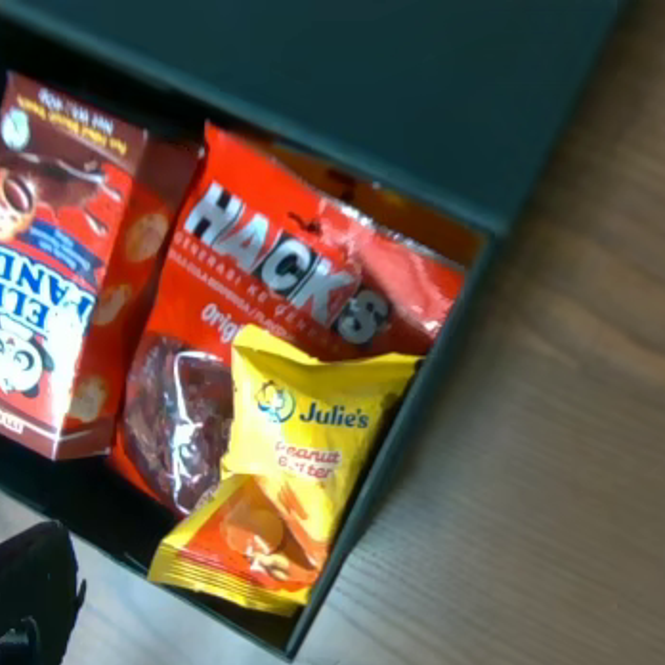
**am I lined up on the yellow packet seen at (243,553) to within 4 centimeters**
No.

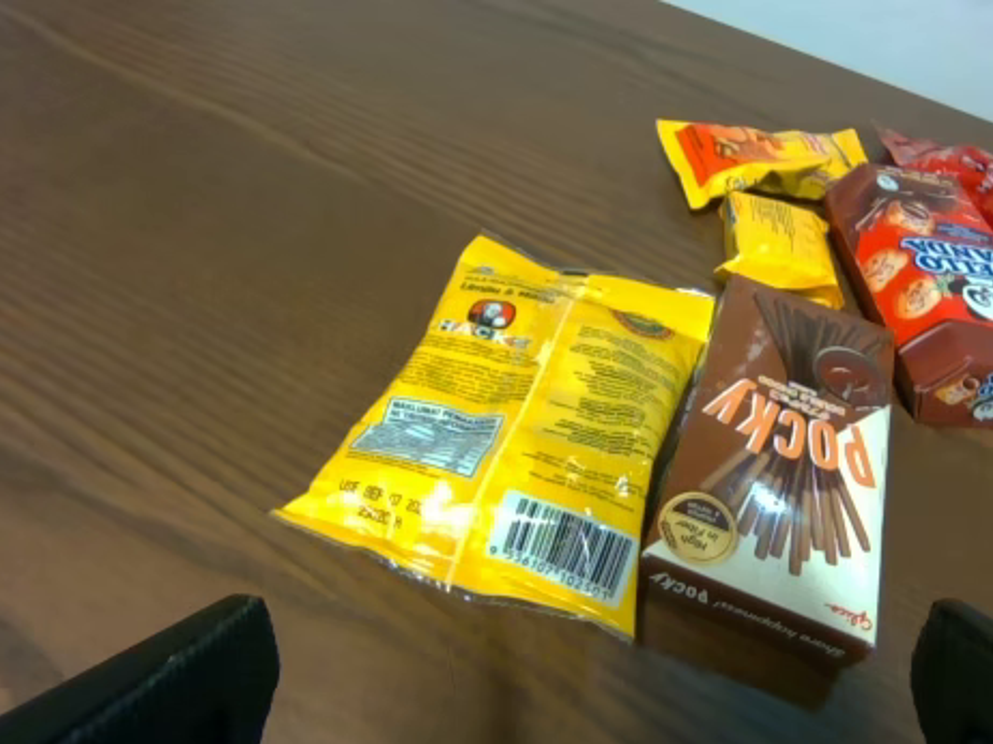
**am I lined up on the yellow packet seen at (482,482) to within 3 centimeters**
No.

